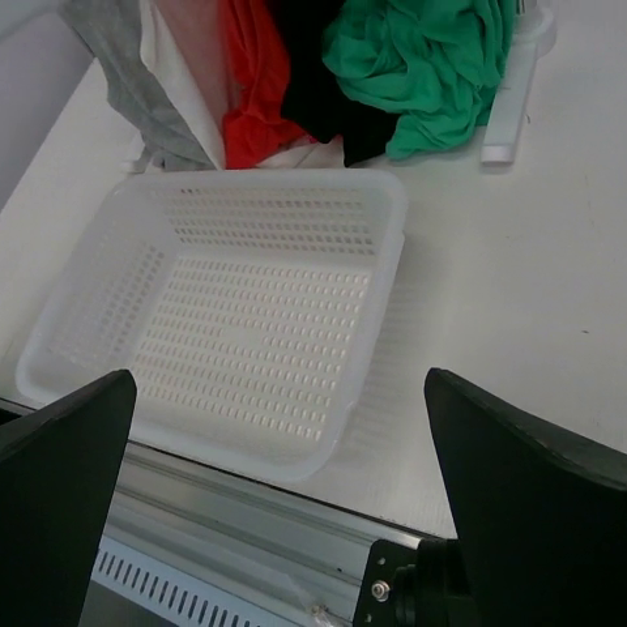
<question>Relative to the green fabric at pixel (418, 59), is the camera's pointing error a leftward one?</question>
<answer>Yes.</answer>
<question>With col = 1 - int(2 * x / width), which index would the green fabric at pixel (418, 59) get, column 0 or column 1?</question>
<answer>Column 0.</answer>
